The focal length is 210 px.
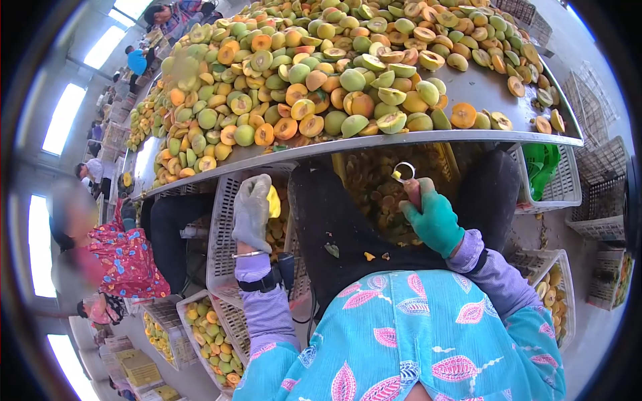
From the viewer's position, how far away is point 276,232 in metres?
0.776

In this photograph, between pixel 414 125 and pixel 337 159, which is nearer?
pixel 414 125

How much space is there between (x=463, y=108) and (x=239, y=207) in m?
0.490

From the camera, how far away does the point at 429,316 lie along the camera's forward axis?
19.4 centimetres

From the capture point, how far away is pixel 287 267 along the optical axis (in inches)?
14.09

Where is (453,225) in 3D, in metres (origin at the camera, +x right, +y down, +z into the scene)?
(0.191, 0.029, 0.269)

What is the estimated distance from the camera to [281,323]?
318 mm

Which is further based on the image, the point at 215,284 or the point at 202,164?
the point at 215,284

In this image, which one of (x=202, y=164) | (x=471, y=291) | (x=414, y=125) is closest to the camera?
(x=471, y=291)

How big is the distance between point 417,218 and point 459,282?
122 millimetres

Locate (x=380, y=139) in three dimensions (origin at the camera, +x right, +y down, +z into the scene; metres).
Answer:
(0.101, -0.128, 0.370)

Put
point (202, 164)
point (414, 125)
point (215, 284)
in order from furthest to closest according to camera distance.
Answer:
point (215, 284)
point (202, 164)
point (414, 125)

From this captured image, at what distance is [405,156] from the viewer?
59.6 centimetres

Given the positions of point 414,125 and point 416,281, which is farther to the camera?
point 414,125

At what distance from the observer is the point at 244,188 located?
1.168ft

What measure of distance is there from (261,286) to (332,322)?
139 mm

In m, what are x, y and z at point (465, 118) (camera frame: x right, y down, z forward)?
(0.288, -0.184, 0.329)

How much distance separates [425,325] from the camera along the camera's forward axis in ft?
0.608

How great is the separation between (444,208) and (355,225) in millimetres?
203

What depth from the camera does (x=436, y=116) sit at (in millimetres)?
341

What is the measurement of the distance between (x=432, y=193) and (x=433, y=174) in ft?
0.939

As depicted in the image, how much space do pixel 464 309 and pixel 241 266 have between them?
33.5 cm

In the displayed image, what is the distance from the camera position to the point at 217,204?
0.680 meters
